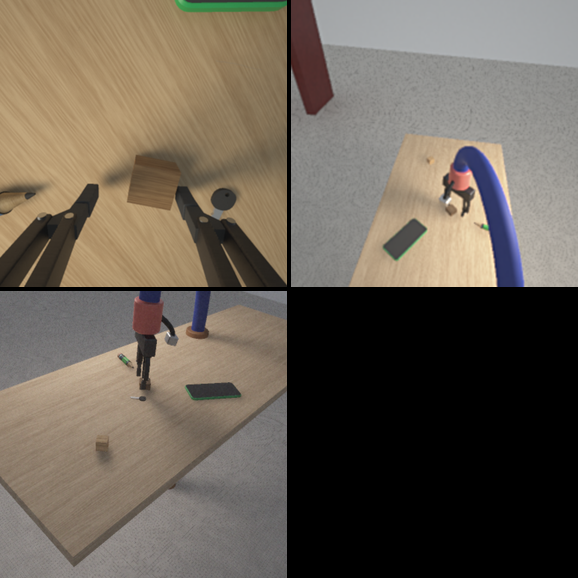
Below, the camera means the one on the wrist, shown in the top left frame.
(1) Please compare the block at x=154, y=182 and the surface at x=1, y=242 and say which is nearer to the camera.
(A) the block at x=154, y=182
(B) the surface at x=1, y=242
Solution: (A) the block at x=154, y=182
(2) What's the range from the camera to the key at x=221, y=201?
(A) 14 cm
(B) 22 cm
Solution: (A) 14 cm
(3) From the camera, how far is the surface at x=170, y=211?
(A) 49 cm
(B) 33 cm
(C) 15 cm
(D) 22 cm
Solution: (C) 15 cm
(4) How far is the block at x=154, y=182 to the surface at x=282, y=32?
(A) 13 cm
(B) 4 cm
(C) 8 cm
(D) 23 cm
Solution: (A) 13 cm
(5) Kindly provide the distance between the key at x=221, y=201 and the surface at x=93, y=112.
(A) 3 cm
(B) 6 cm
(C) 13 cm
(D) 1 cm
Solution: (C) 13 cm
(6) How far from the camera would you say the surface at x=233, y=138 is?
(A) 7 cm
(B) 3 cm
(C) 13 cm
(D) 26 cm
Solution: (C) 13 cm
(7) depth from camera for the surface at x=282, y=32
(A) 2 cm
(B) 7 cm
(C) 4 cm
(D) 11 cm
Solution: (D) 11 cm
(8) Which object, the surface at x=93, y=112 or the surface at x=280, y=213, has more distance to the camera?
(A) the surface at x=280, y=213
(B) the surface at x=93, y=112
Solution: (A) the surface at x=280, y=213
